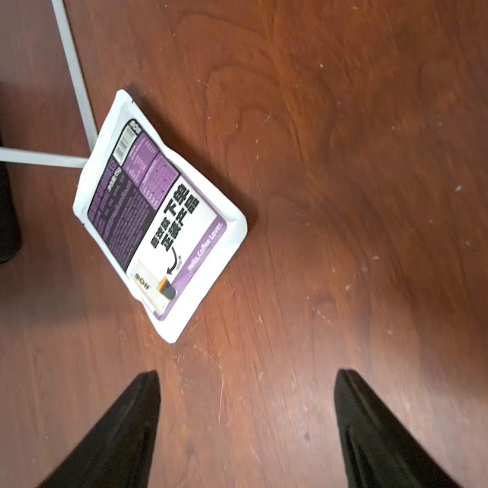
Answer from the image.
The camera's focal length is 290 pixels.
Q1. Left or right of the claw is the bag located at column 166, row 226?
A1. left

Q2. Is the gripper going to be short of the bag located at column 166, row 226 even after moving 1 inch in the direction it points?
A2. yes

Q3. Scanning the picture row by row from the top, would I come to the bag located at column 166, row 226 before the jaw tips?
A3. yes

